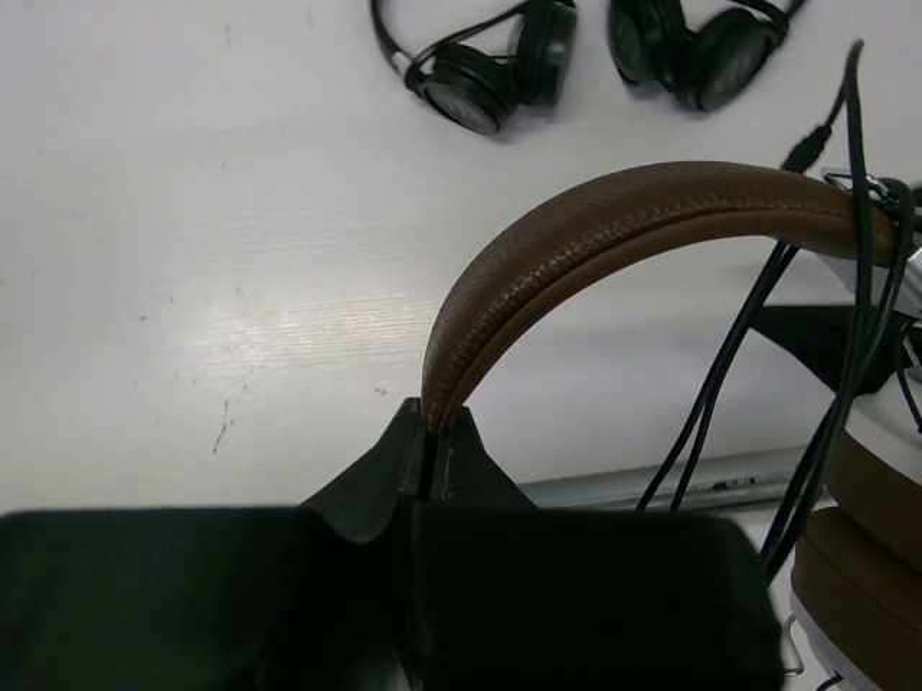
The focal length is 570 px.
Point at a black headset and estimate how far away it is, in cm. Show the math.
Position in the image: (471, 87)
Edge pixels: (392, 66), (566, 66)
Size in pixels = 566 - 392 = 174 px
True size: about 12.6 cm
Distance = focal length * true size / size in pixels = 570 * 12.6 / 174 = 41.3 cm
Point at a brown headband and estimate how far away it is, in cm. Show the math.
Position in the image: (625, 216)
Edge pixels: (430, 341), (814, 180)
Size in pixels = sqrt((814 - 430)^2 + (341 - 180)^2) = 416 px
True size: about 8.2 cm
Distance = focal length * true size / size in pixels = 570 * 8.2 / 416 = 11.2 cm
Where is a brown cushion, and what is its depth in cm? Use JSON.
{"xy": [879, 497], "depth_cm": 15.8}
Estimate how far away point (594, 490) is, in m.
0.44
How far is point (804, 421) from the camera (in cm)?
44.1
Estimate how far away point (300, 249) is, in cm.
43.3
